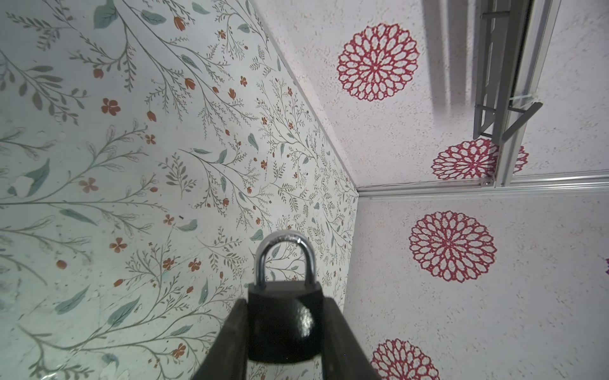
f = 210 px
The camera's distance to the silver steel shackle at (310,265) comes out to 0.09 meters.
The camera's distance to pixel (217,264) comes out to 0.32 meters.
The camera's distance to pixel (423,299) comes out to 0.62 meters.
